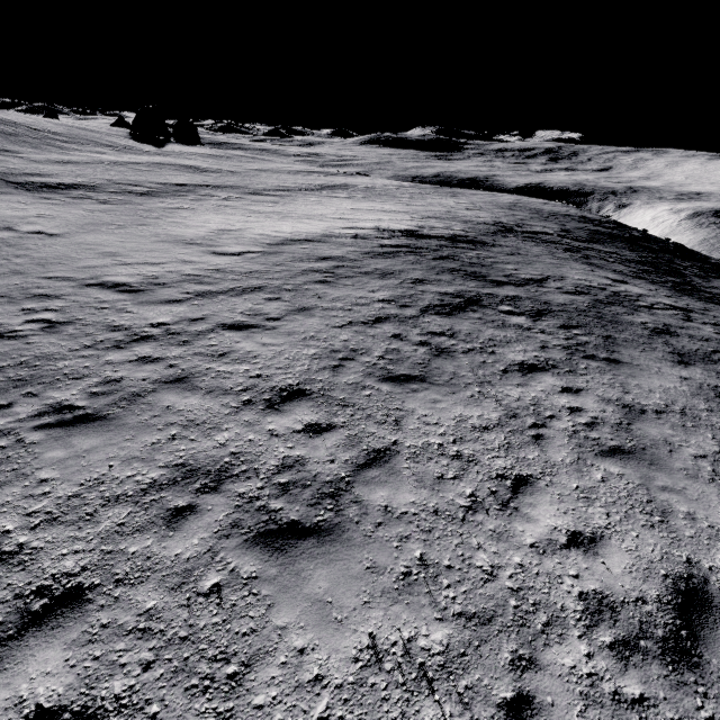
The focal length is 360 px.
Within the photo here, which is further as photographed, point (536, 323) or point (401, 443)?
point (536, 323)

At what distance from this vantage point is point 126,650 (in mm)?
3361

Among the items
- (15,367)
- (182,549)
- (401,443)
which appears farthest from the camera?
(15,367)

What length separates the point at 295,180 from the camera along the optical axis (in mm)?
39562

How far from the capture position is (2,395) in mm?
6246

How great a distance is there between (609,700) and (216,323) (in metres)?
9.26

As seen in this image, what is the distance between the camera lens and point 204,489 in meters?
4.90

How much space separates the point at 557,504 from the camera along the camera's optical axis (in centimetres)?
523

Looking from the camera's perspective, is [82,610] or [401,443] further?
[401,443]

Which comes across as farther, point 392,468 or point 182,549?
point 392,468

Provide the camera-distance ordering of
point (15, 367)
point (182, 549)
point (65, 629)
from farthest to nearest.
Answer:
point (15, 367), point (182, 549), point (65, 629)

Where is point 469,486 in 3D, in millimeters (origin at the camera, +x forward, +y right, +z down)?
(5359, 1633, 1884)

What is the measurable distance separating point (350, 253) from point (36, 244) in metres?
11.8

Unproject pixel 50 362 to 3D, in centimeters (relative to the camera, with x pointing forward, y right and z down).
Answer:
(715, -616, 6)

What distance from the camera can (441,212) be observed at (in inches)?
1081

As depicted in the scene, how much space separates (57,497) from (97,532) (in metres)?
0.89

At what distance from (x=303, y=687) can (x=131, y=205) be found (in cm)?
2474

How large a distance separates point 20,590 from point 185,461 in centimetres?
202

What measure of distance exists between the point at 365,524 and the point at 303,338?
5.14 m

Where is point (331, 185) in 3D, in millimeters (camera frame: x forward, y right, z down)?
(38094, -3036, -18511)

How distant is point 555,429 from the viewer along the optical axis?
22.2ft

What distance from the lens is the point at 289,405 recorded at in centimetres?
657

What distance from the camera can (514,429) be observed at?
21.8ft
